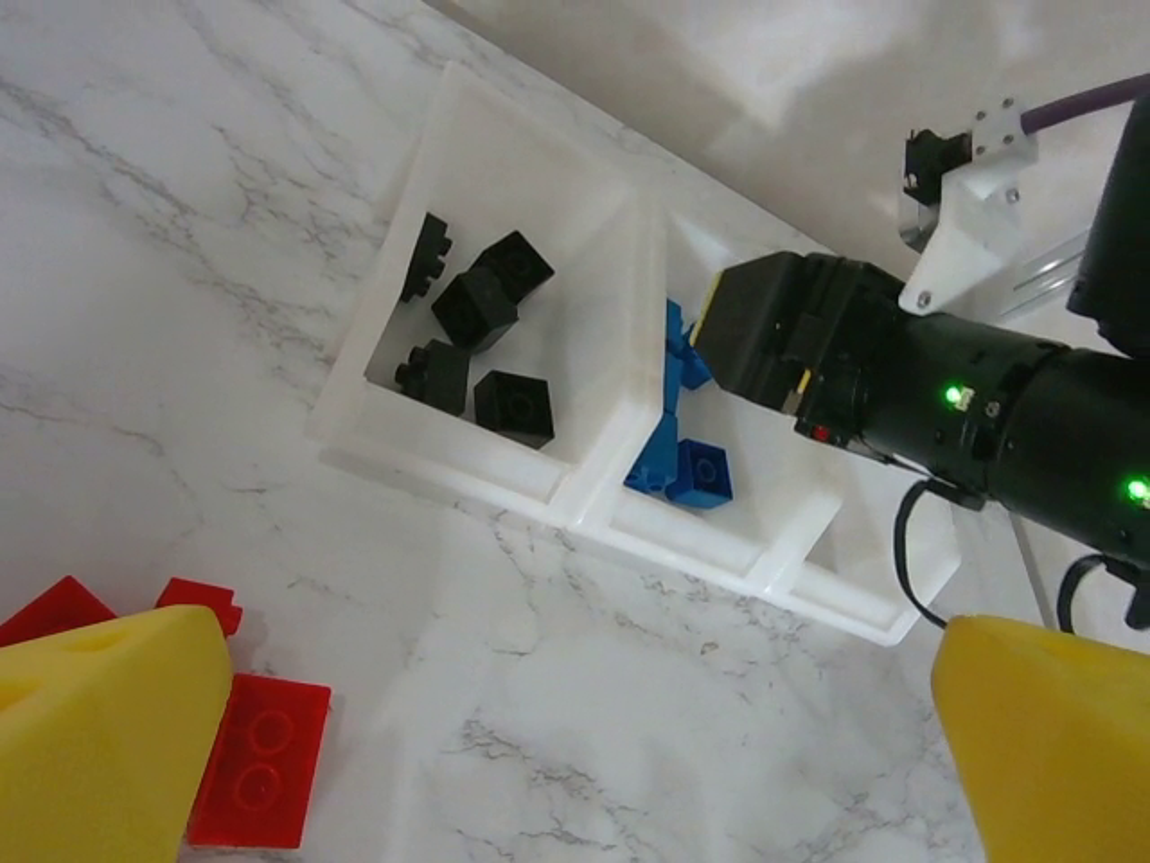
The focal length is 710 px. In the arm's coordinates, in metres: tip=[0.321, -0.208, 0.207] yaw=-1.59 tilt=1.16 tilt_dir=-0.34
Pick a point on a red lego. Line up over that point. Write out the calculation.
Red lego: at (254, 795)
Where the gripper would land: (249, 752)
Gap right in the image ≈ 0.004 m
Gap up in the image ≈ -0.012 m
Image right, in the arm's axes = (cos(yaw), sin(yaw)) = (cos(-1.59), sin(-1.59)) = (-0.019, -1.000)
Image up, in the arm's axes = (-sin(yaw), cos(yaw)) = (1.000, -0.019)
Move = gap right · image right + gap up · image up = 0.004 · (-0.019, -1.000) + (-0.012) · (1.000, -0.019) = (-0.012, -0.004) m
Target = tip + move = (0.321, -0.208) + (-0.012, -0.004) = (0.309, -0.212) m
Length of the move = √((-0.012)² + (-0.004)²) = 0.013 m
Lined up to begin with (within 0.02 m)? 0.013 < 0.02, so yes
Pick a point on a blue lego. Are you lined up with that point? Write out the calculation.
Blue lego: at (701, 486)
Where the gripper would land: (249, 752)
Gap right in the image ≈ 0.202 m
Gap up in the image ≈ 0.152 m
Image right, in the arm's axes = (cos(yaw), sin(yaw)) = (cos(-1.59), sin(-1.59)) = (-0.019, -1.000)
Image up, in the arm's axes = (-sin(yaw), cos(yaw)) = (1.000, -0.019)
Move = gap right · image right + gap up · image up = 0.202 · (-0.019, -1.000) + 0.152 · (1.000, -0.019) = (0.148, -0.205) m
Target = tip + move = (0.321, -0.208) + (0.148, -0.205) = (0.469, -0.413) m
Length of the move = √(0.148² + (-0.205)²) = 0.253 m
Lined up (within 0.02 m)? 0.253 ≥ 0.02, so no
